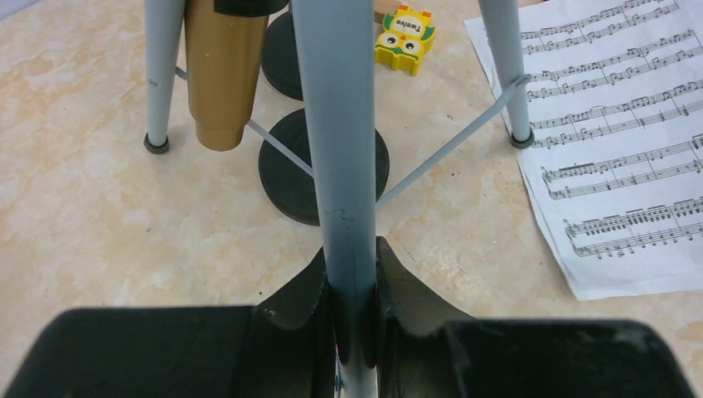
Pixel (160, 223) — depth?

About 29.8 cm

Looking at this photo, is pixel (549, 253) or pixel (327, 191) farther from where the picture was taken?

Pixel (549, 253)

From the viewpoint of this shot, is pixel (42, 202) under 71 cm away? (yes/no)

Yes

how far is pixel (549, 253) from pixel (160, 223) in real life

About 32.6 cm

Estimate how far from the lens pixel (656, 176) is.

About 31.6 cm

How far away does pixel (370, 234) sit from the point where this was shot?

About 8.8 cm

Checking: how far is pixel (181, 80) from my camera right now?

About 35.3 cm

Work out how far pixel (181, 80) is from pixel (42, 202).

About 16.1 cm

